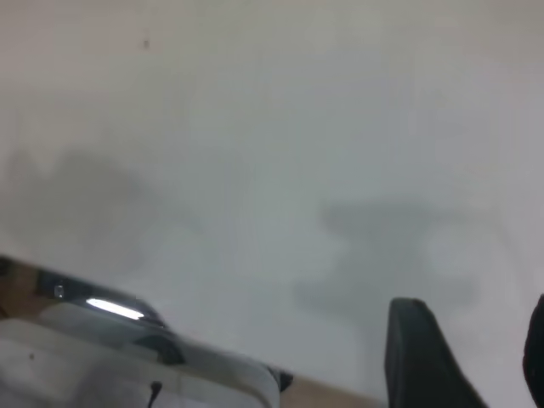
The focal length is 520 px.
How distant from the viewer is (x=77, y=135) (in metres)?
0.511

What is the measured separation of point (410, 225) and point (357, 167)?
2.90 inches

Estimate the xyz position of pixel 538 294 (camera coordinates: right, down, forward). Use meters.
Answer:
(0.246, 0.078, 0.475)

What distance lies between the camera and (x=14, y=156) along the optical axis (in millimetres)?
515

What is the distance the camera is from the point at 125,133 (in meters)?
0.508

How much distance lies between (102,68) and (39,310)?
0.245m

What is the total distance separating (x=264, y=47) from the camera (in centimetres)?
50.0

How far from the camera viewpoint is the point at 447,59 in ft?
1.597

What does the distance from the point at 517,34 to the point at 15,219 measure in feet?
1.672

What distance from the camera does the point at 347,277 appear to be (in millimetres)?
488

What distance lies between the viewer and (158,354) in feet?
1.628

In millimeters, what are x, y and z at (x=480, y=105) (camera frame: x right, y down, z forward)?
(198, -95, 483)

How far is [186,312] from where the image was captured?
49.9 cm

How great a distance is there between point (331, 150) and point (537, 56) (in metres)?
0.207

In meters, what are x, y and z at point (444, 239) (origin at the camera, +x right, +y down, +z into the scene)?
(0.165, 0.029, 0.482)

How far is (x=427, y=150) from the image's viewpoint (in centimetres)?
48.6

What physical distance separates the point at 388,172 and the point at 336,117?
72 millimetres

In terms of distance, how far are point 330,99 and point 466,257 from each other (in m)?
0.194
